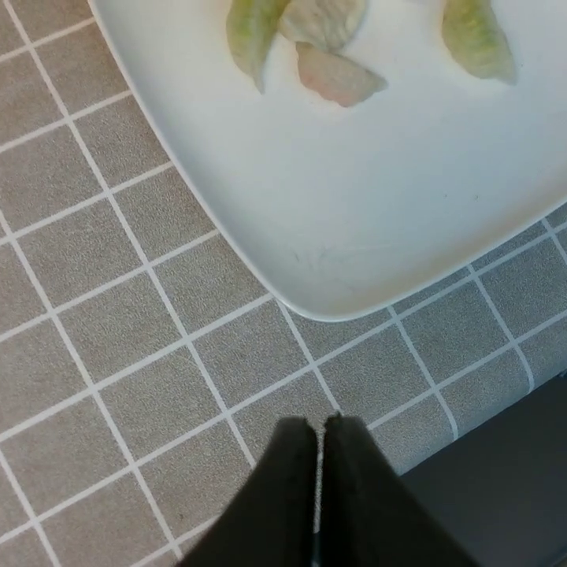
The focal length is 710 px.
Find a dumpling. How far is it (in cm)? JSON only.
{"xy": [470, 30], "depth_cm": 35.2}
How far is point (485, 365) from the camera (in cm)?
35.6
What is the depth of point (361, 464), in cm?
9.6
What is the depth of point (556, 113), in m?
0.371
